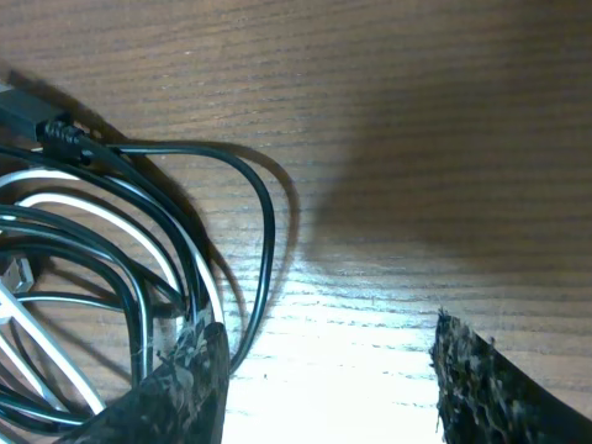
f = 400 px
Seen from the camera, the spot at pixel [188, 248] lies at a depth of 14.2 centimetres.
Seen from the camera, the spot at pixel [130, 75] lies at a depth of 14.7 centimetres.
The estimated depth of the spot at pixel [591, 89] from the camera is 11.3 centimetres.
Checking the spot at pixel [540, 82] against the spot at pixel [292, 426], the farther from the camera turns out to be the spot at pixel [292, 426].
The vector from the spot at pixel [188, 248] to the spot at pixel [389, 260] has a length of 6.9 centimetres.
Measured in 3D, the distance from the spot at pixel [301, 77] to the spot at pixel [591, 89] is 8.9 centimetres.
